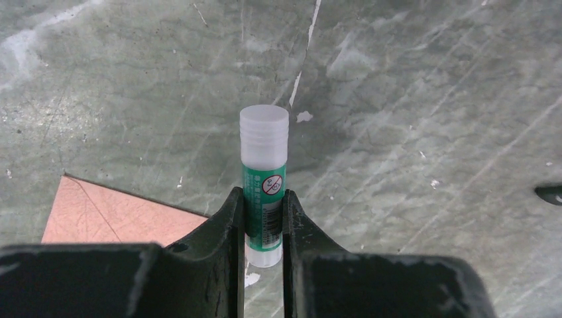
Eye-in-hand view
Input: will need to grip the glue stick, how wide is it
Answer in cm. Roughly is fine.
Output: 2 cm.
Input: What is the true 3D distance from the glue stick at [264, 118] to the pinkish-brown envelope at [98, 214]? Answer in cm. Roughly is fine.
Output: 11 cm.
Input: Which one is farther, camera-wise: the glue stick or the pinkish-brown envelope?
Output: The pinkish-brown envelope.
